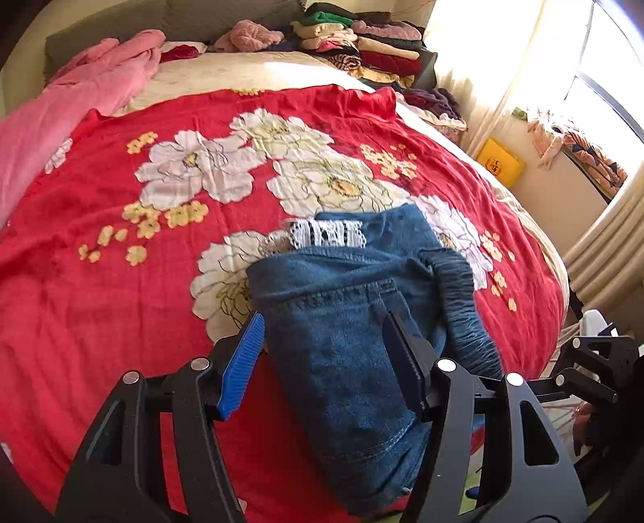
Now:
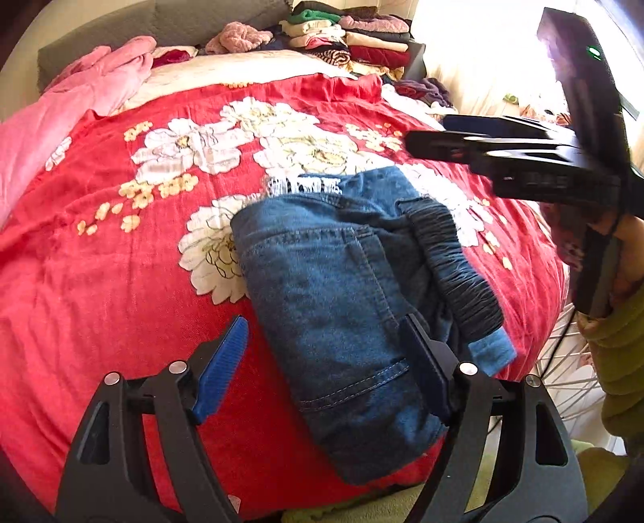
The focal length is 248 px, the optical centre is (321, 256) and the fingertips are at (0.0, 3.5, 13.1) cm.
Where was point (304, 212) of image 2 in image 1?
[326, 267]
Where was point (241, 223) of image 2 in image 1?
[259, 276]
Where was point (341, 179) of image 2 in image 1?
[363, 221]
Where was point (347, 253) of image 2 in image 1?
[371, 313]
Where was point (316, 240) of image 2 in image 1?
[339, 302]
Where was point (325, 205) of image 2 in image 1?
[350, 262]
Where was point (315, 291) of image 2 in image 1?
[339, 361]
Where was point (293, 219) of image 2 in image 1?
[315, 277]
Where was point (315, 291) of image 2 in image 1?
[339, 360]
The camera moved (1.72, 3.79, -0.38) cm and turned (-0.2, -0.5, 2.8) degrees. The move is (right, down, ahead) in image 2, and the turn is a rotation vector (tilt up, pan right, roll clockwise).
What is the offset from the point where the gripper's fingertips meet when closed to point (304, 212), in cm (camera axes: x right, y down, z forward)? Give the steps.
Same point in image 1: (326, 267)
Lens distortion: small
Without the rotation = (326, 267) rotated by (0.2, 0.5, -2.8) degrees = (329, 266)
Parallax in y = 266 - 212 = 54 px
Pixels from centre = 266 - 256 = 10 px
Depth = (focal length * move down - pixels from centre * move ahead) / parallax = (248 * 3.79 - 10 * (-0.38)) / 54 = (939.92 - (-3.8)) / 54 = 943.72 / 54 = 17.5 cm
Right of the camera = (x - centre x) * depth / focal length = (304 - 321) * 17.5 / 248 = -1.2 cm
Down from the camera = (y - centre y) * depth / focal length = (212 - 256) * 17.5 / 248 = -3.1 cm
Offset = (right, down, depth) - fingertips = (-1.2, -3.1, 17.5) - (0.0, 3.5, 13.1) = (-1.2, -6.6, 4.4) cm
Would closing now pinch that exact spot? no
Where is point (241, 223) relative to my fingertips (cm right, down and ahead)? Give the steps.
Same point in image 1: (259, 276)
Lens distortion: small
Without the rotation = (259, 276) rotated by (0.2, 0.5, -2.8) degrees = (262, 278)
Parallax in y = 278 - 223 = 55 px
Pixels from centre = 278 - 256 = 22 px
Depth = (focal length * move down - pixels from centre * move ahead) / parallax = (248 * 3.79 - 22 * (-0.38)) / 55 = (939.92 - (-8.36)) / 55 = 948.28 / 55 = 17.2 cm
Right of the camera ~ -5.8 cm
Down from the camera ~ -2.4 cm
Offset = (right, down, depth) - fingertips = (-5.8, -2.4, 17.2) - (0.0, 3.5, 13.1) = (-5.8, -5.9, 4.1) cm
Would closing now pinch that exact spot? no
